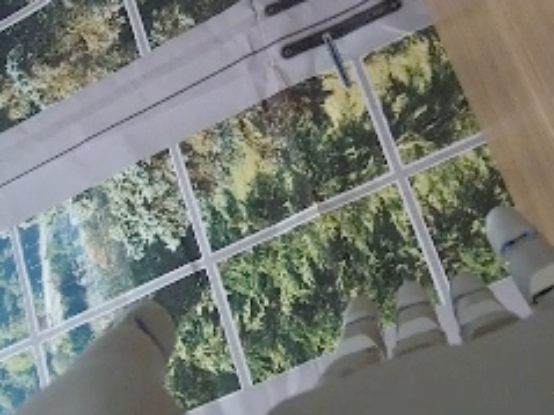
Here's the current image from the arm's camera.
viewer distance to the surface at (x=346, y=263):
19 inches
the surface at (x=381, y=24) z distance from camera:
20 inches
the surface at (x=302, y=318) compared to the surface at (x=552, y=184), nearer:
the surface at (x=552, y=184)
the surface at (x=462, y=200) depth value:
18 inches
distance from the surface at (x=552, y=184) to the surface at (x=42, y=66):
21 inches
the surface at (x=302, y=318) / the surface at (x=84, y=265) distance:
9 inches
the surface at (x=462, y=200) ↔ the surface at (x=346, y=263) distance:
5 inches
